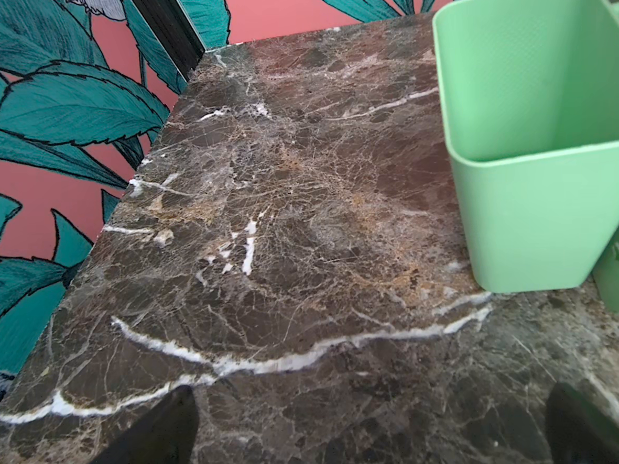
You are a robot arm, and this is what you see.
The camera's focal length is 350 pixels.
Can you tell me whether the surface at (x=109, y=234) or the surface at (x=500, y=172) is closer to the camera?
surface at (x=500, y=172)

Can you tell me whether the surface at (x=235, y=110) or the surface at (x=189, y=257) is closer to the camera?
surface at (x=189, y=257)

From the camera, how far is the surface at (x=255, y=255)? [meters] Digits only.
0.241

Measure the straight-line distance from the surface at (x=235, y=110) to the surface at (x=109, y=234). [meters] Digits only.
0.138

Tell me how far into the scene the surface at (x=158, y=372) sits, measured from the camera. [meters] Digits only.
0.222

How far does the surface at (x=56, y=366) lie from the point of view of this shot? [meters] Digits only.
0.249

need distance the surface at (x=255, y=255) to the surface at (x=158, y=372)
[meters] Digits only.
0.078

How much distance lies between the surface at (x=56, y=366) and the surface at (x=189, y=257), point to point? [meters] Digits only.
0.091

